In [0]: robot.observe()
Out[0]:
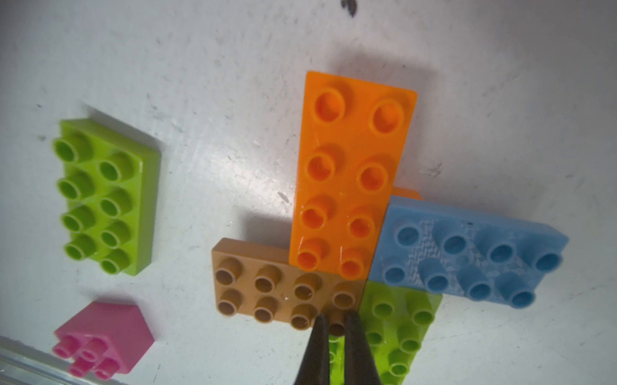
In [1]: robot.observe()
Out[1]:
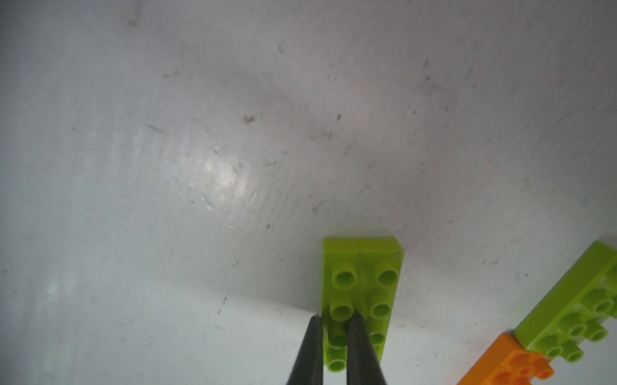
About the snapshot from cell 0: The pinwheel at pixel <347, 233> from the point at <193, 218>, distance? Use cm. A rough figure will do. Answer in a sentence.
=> The point at <193, 218> lies at a distance from the pinwheel at pixel <347, 233> of about 7 centimeters.
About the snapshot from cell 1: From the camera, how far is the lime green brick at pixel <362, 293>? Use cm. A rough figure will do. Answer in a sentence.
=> The z-distance from the camera to the lime green brick at pixel <362, 293> is 9 centimeters.
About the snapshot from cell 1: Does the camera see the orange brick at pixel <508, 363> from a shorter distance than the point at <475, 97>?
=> Nope
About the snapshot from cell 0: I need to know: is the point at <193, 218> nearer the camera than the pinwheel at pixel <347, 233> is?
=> Nope
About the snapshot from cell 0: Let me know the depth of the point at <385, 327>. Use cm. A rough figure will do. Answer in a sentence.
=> The camera's distance to the point at <385, 327> comes out to 9 centimeters.
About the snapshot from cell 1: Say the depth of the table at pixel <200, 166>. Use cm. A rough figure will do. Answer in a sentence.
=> The table at pixel <200, 166> has a depth from the camera of 7 centimeters.
